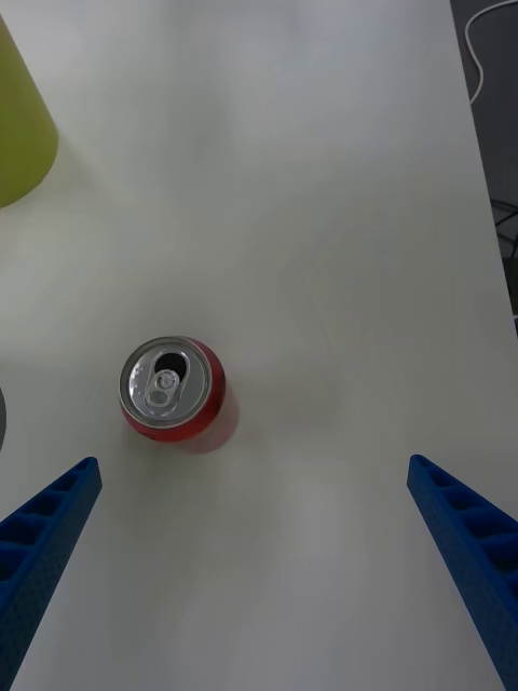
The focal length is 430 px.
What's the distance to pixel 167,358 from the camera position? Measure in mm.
250 mm
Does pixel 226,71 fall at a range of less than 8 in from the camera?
no
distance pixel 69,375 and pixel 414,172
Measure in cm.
39.4 cm
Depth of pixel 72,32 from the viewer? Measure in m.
0.524 m
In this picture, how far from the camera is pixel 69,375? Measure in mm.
380 mm
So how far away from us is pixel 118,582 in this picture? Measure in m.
0.323 m
